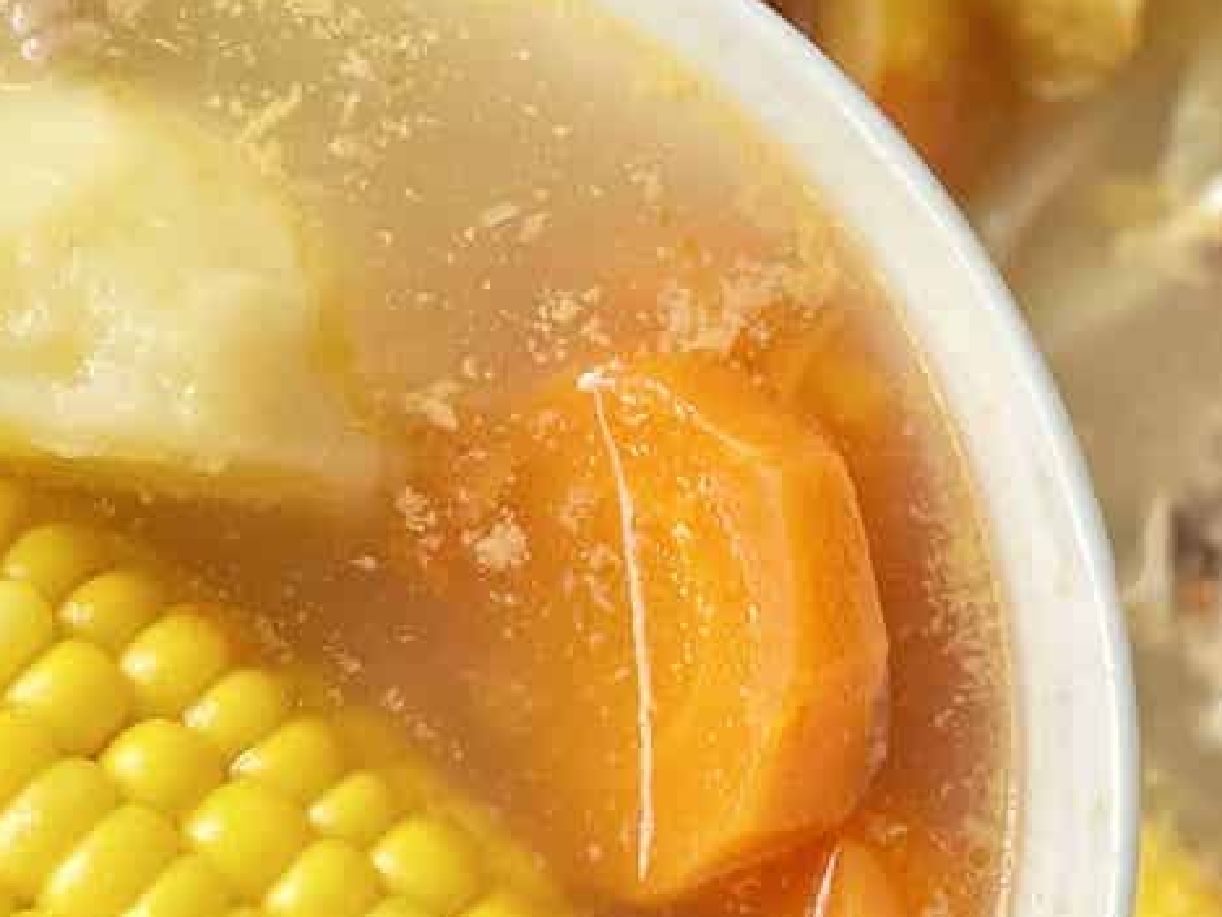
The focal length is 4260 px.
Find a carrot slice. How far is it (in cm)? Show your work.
Location: (683, 621)
Edge pixels: (637, 358), (730, 874)
Size in pixels = √((730 - 637)² + (874 - 358)²) = 524 px
Physical size ≈ 3.4 cm
Depth = focal length · physical size / size in pixels = 4260 · 3.4 / 524 = 27.6 cm
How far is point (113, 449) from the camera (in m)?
0.271
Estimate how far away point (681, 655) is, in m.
0.277
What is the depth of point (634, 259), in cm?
28.0
